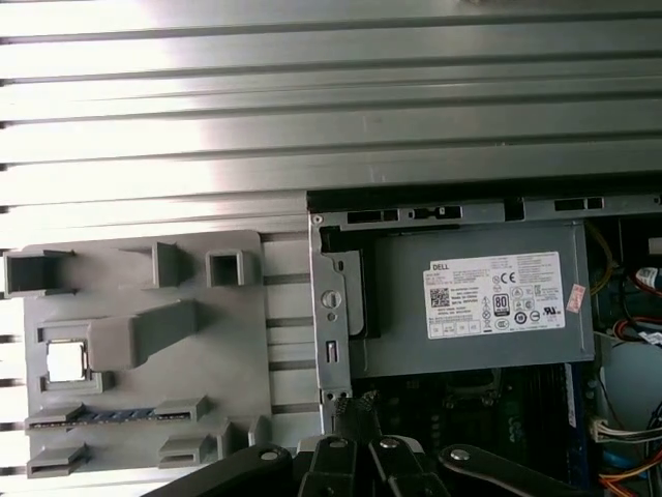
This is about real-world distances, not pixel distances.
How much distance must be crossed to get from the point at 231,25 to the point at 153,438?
0.39 m

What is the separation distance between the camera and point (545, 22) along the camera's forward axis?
1.292 feet

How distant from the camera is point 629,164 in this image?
390 millimetres

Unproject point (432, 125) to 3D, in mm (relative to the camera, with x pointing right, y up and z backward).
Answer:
(98, 122, -390)

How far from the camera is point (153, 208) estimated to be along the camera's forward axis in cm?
38.3

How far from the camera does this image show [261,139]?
387 millimetres

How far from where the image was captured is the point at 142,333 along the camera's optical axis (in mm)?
244

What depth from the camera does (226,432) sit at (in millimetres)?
344

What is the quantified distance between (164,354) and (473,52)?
40.6cm

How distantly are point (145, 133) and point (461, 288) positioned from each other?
1.058ft

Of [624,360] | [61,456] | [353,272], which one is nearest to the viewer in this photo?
[353,272]

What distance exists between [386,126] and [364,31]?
0.10 meters

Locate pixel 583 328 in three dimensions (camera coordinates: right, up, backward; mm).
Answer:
(142, -42, -227)

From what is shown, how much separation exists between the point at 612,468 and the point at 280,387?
0.950 ft

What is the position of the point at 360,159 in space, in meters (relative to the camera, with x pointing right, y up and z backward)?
(0.029, 0.089, -0.388)

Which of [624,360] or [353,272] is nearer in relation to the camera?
[353,272]

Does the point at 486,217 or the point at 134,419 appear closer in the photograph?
the point at 486,217

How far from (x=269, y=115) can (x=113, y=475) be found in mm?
363

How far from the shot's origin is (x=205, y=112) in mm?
387

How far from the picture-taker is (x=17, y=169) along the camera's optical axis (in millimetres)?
382

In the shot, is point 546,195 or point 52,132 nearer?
point 546,195

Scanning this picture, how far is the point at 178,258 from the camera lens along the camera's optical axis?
37.4 centimetres

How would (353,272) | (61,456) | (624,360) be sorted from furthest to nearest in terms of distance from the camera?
(624,360) > (61,456) > (353,272)
